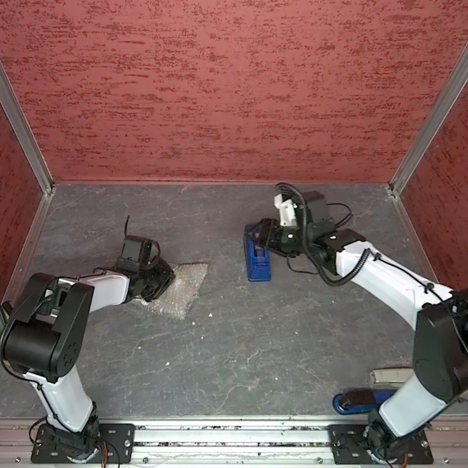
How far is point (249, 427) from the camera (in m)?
0.800
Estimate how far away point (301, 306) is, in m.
0.963
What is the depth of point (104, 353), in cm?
87.8
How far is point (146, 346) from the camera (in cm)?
88.6
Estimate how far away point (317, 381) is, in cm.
84.2
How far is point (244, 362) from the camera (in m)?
0.868
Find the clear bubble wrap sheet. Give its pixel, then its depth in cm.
(176, 300), 91.3 cm
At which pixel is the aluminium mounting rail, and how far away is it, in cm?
(157, 442), 76.9 cm
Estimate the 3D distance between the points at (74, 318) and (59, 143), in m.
0.800
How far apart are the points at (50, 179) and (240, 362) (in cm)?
86.8
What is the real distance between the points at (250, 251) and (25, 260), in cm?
66.4
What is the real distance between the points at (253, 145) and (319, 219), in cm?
49.7
